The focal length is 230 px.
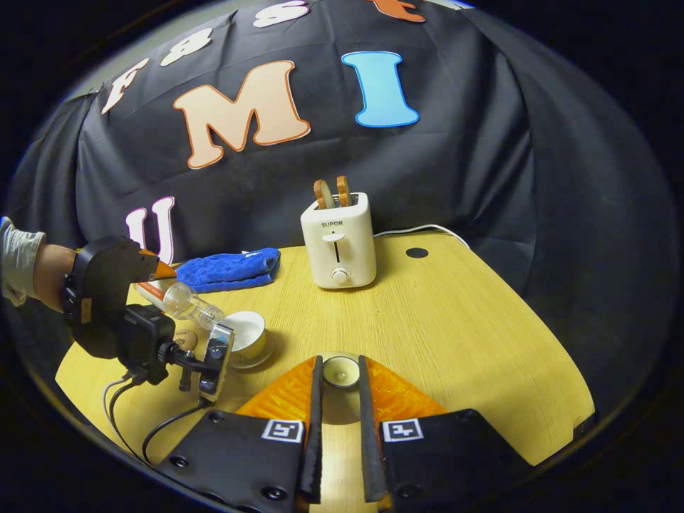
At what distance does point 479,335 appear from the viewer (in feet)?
0.89

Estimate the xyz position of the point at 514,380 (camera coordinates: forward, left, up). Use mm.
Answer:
(179, -214, -171)

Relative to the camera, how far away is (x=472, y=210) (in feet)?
1.92

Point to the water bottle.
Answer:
(187,303)

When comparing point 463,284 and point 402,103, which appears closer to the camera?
point 463,284

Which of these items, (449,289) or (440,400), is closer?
(440,400)

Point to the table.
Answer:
(454, 335)

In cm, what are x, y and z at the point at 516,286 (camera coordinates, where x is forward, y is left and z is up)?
(64.2, -63.0, -11.8)

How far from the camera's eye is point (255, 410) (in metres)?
0.08

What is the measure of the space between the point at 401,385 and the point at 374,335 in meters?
0.23

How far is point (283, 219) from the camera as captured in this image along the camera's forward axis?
68.7 centimetres

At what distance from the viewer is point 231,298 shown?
48.1cm

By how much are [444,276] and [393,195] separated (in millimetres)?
297

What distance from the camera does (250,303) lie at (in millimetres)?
454

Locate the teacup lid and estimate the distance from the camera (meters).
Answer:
(340, 371), 0.130 meters

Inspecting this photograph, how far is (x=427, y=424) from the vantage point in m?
0.06

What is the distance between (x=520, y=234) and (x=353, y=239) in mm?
586

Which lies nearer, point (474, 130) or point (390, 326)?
point (390, 326)

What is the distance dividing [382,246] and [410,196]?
0.593 ft

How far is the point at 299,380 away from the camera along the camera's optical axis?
0.11 metres
